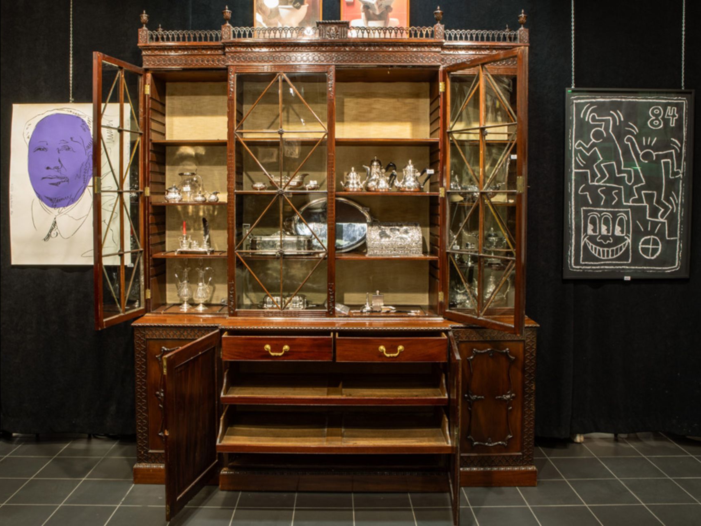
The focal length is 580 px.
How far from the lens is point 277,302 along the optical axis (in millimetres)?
3529

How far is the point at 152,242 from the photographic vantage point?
3626mm

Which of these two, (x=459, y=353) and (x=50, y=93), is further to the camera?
(x=50, y=93)

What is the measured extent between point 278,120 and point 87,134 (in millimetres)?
1347

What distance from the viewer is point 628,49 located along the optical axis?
3804mm

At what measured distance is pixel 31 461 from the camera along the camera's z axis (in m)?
3.62

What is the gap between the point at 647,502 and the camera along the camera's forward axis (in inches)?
124

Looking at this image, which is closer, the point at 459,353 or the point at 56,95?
the point at 459,353

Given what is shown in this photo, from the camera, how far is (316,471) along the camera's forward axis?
330cm

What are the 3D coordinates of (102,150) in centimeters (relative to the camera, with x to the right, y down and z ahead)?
(-139, -63, 319)

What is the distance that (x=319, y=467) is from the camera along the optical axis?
3333 mm

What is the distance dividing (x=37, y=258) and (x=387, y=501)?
2774mm

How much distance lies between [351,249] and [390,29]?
1329 millimetres

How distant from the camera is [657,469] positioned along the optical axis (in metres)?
3.56

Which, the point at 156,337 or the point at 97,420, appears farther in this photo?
the point at 97,420

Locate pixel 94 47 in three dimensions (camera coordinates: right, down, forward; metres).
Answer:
(-1.69, -1.43, 3.78)

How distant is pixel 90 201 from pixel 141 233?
587mm

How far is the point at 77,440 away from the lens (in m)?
3.94

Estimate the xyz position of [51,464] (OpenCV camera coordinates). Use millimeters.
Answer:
(-1882, 1264, 3589)

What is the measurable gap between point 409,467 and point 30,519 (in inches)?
79.7

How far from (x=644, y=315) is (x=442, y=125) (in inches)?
75.9
